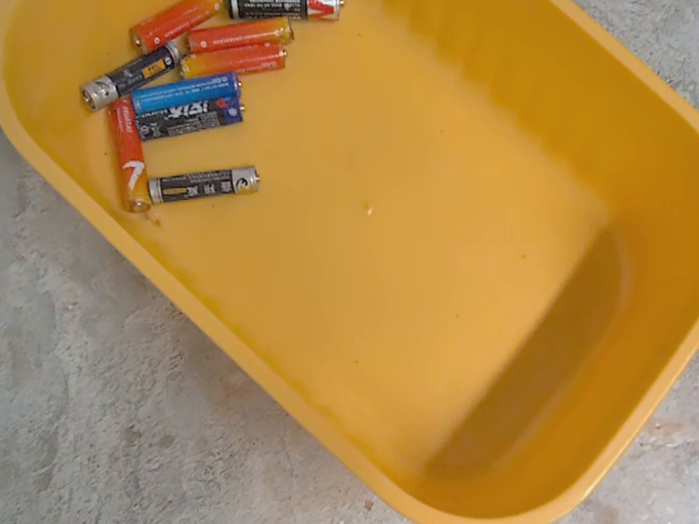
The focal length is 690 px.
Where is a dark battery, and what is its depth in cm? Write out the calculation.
Location: (313, 2)
Endpoints: (227, 0), (342, 2)
Size in pixels = √((342 - 227)² + (2 - 0)²) = 115 px
True size ≈ 4.8 cm
Distance = focal length × true size / size in pixels = 690 × 4.8 / 115 = 28.8 cm
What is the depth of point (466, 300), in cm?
28.0
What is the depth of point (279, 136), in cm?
28.5
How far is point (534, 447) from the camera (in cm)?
26.4
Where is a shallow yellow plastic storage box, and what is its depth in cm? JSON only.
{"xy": [469, 276], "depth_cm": 28.2}
